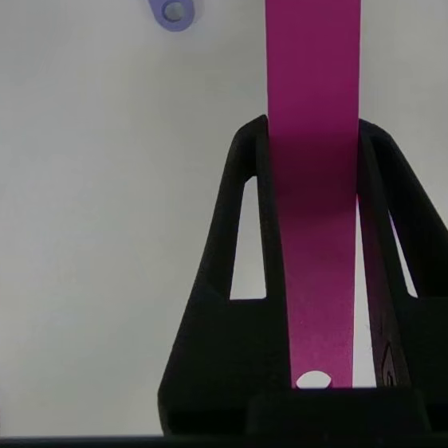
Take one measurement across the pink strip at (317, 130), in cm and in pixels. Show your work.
Physical size ~ 2.1 cm
Edges: (269, 130), (358, 130)
Size in pixels = 358 - 269 = 89 px
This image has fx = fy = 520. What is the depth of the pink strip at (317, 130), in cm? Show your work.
Distance = focal length * physical size / size in pixels = 520 * 2.1 / 89 = 12.3 cm
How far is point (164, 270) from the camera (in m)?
0.25
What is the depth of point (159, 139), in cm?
24.1
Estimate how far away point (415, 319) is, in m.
0.08
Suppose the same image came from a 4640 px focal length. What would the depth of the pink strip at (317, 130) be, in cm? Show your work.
Distance = focal length * physical size / size in pixels = 4640 * 2.1 / 89 = 109.5 cm
